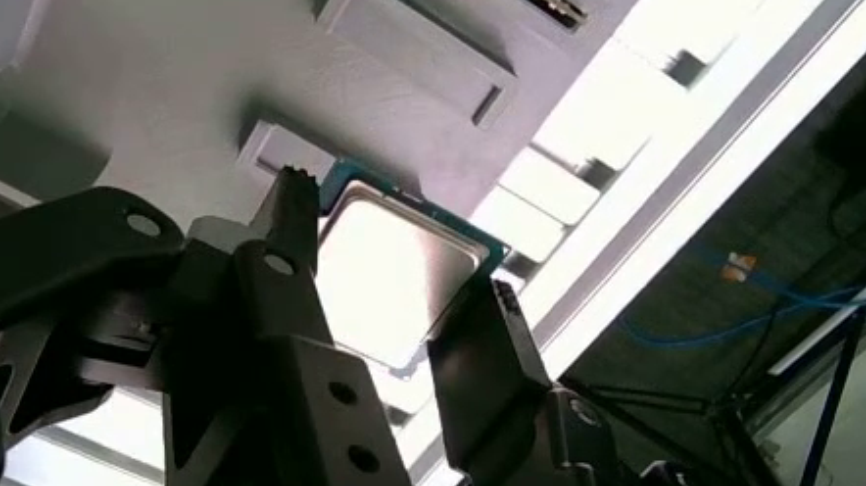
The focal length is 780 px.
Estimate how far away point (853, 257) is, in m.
1.209
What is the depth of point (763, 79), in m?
0.233
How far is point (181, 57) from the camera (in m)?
0.225
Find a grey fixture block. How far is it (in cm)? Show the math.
Position in the image: (361, 14)
Edge pixels: (402, 74), (435, 23)
Span in the image = sqrt((435 - 402)^2 + (74 - 23)^2) = 61 px
Actual span ≈ 1.6 cm
Depth = focal length * actual span / span in the image = 780 * 1.6 / 61 = 20.5 cm
